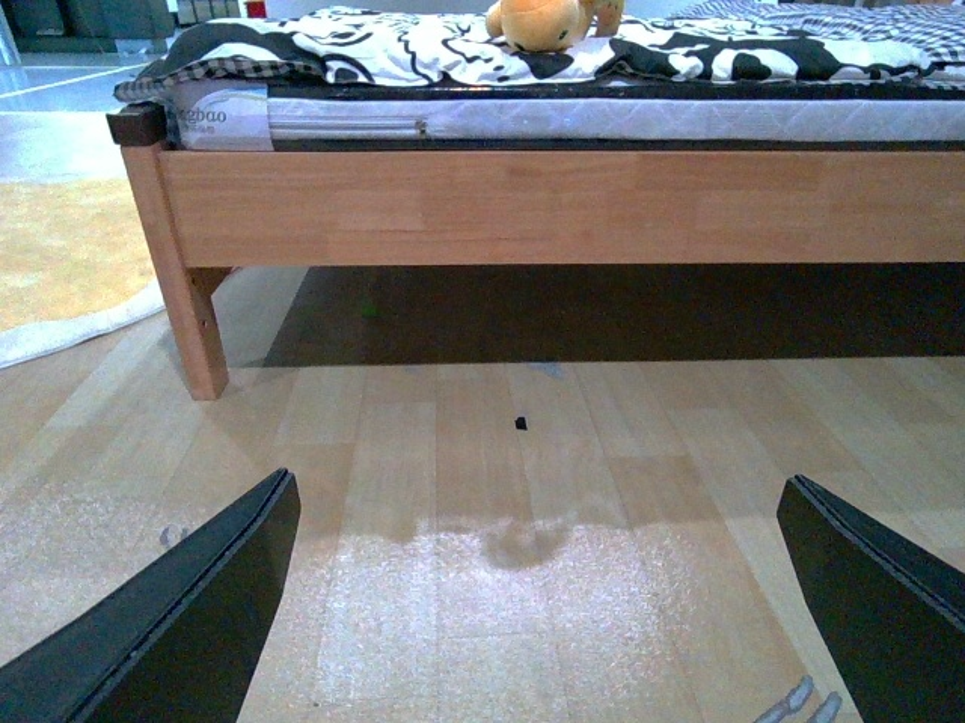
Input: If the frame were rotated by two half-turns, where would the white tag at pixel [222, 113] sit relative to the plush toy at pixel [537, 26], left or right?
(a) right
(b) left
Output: (b)
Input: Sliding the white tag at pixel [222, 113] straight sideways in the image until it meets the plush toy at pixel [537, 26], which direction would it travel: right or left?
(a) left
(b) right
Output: (b)
